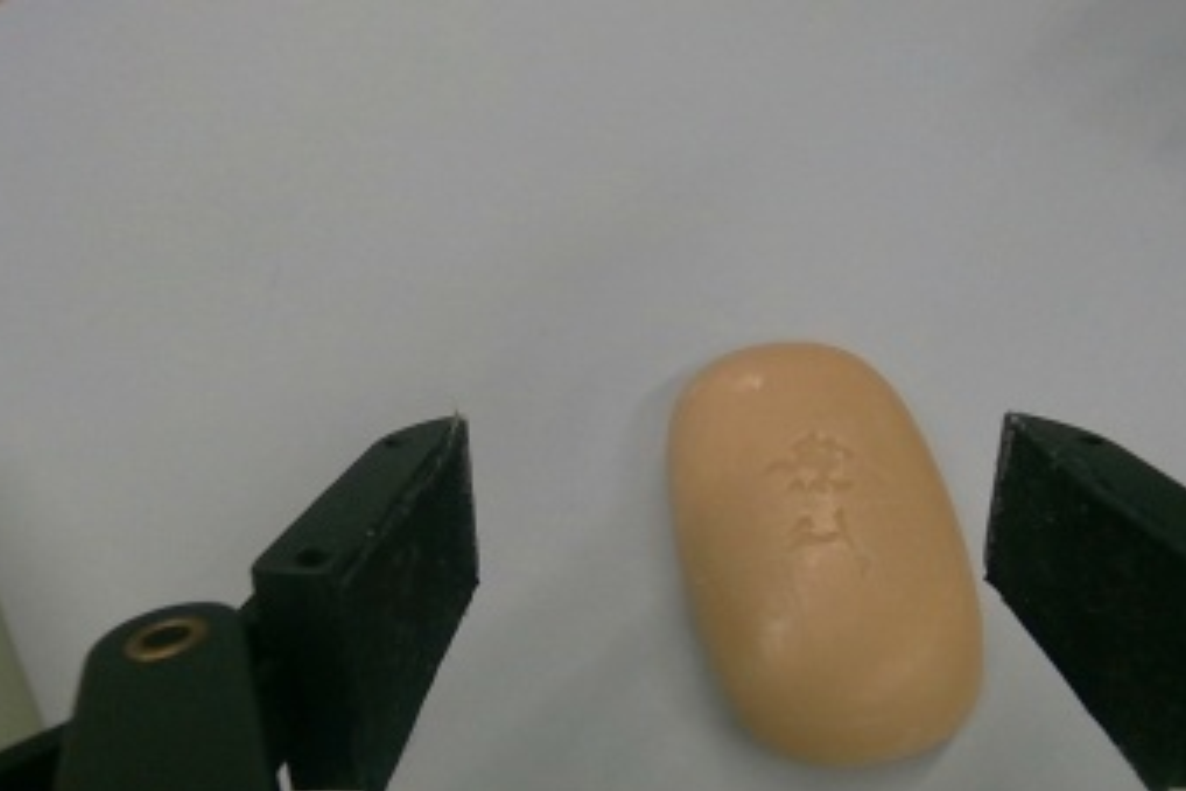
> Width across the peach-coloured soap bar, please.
approximately 0.054 m
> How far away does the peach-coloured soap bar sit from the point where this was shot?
approximately 0.149 m
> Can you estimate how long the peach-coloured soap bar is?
approximately 0.087 m
